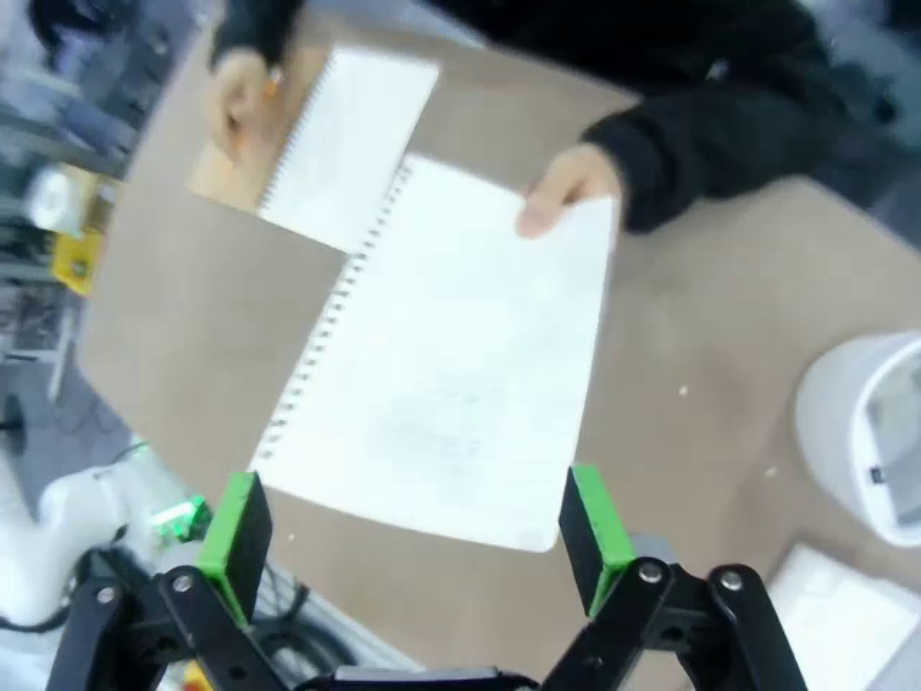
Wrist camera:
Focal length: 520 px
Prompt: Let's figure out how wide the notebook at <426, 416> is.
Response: 0.134 m

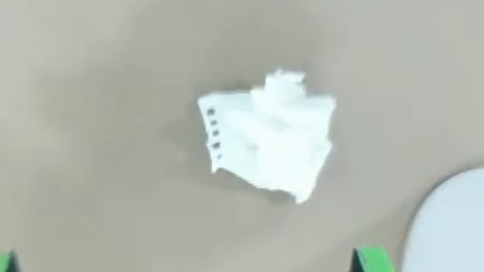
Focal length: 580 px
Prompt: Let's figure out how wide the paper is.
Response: 0.082 m

